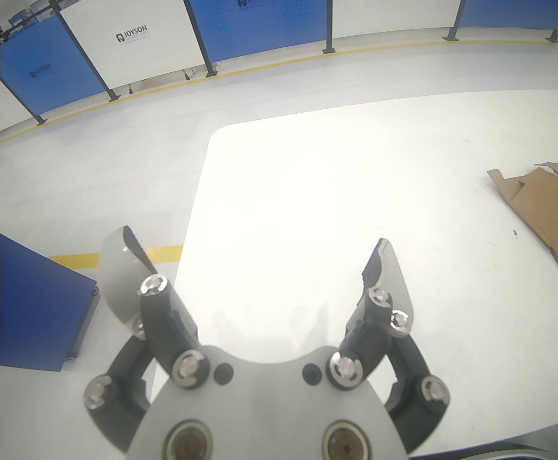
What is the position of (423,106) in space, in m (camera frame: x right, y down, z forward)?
(0.346, -0.281, 0.453)

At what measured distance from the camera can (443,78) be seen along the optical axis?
1791mm

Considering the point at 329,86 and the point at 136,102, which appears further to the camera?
the point at 136,102

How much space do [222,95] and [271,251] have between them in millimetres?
2576

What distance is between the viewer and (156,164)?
178.1cm

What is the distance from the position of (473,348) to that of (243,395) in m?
0.275

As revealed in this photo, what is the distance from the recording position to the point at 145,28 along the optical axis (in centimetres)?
235.1

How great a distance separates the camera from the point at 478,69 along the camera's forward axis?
1.807 metres

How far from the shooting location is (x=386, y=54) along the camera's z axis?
2.232 m

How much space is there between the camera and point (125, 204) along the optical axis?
1.551m

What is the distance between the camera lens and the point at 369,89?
1.864 meters

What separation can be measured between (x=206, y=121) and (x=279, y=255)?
7.090 feet

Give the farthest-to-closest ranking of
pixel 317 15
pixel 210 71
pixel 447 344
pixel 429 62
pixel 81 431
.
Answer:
pixel 210 71 > pixel 317 15 > pixel 429 62 > pixel 81 431 > pixel 447 344

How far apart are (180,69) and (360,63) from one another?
7.668ft

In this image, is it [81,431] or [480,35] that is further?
[480,35]

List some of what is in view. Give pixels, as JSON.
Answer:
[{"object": "carton", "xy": [530, 204]}]

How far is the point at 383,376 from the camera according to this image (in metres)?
0.204

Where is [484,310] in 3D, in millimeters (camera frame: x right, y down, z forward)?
(241, 92, 219)
